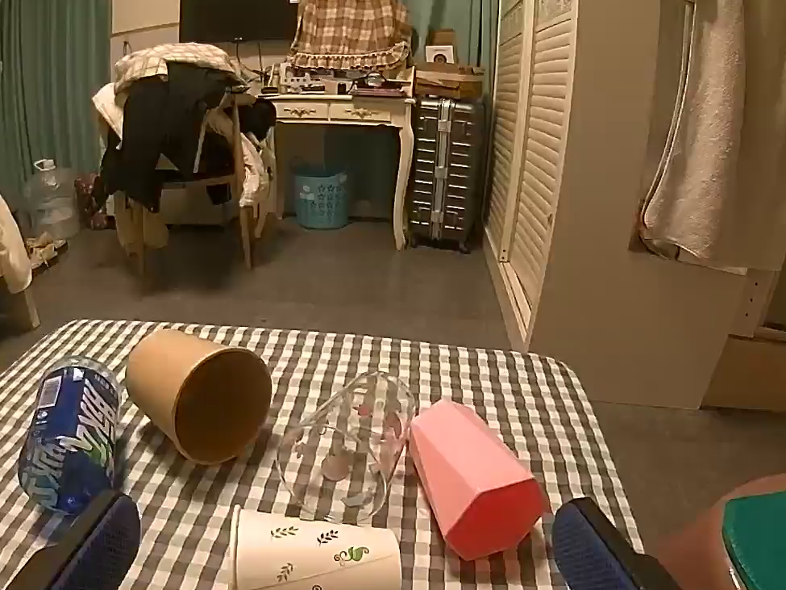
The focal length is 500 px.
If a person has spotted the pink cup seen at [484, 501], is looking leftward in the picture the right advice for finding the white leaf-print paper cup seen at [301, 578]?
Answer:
yes
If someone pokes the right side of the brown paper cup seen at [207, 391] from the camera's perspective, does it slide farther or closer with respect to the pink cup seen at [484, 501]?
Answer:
farther
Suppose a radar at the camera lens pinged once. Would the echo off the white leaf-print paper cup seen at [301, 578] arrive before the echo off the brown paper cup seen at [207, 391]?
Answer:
yes
